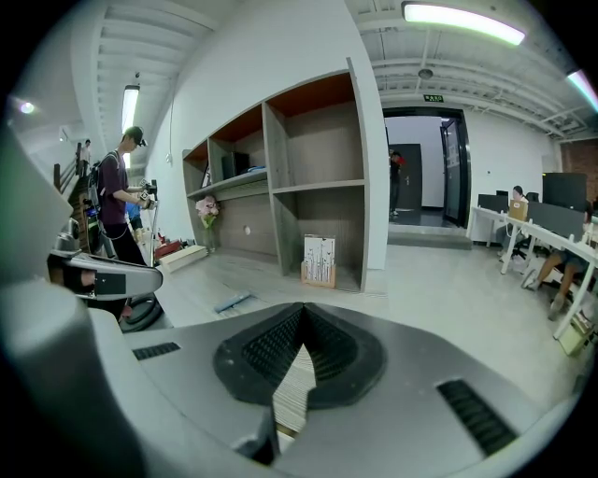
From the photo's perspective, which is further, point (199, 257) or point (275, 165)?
point (199, 257)

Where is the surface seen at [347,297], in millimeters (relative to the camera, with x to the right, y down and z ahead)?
(110, 160, 334)

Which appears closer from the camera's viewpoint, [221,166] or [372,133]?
[372,133]

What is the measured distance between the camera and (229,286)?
40.9cm

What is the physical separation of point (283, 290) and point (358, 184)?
1.093ft

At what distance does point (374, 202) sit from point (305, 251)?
0.256m

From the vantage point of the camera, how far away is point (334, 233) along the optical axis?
0.478 m

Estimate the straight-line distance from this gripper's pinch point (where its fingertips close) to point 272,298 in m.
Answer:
0.282

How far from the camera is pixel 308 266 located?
1.354 ft

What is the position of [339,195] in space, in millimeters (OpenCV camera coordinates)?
(114, -124, 434)

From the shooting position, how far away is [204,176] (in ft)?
2.093

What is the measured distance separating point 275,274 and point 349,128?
0.526m

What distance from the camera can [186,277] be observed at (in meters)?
0.457

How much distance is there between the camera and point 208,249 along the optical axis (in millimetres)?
710

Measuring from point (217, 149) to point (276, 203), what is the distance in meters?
0.400

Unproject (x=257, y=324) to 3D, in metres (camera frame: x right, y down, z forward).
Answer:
(-0.027, 0.053, 0.072)

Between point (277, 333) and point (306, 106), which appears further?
point (306, 106)

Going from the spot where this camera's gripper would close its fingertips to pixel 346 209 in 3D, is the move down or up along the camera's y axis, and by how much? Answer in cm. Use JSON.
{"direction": "up", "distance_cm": 13.3}

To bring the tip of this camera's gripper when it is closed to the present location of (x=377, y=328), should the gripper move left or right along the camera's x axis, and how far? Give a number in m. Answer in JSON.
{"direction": "right", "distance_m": 0.049}

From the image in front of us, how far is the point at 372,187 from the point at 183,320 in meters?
0.629

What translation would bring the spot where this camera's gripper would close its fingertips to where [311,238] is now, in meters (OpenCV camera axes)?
(0.030, -0.042, 0.300)

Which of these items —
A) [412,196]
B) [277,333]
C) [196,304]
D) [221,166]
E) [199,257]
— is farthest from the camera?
[412,196]

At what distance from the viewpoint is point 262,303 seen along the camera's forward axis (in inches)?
13.09

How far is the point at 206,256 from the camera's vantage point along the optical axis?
660 mm

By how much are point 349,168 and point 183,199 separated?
4.828 feet

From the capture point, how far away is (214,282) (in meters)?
0.428

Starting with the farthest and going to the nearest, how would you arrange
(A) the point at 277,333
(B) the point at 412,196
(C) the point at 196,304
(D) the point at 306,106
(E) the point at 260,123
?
1. (B) the point at 412,196
2. (E) the point at 260,123
3. (D) the point at 306,106
4. (C) the point at 196,304
5. (A) the point at 277,333
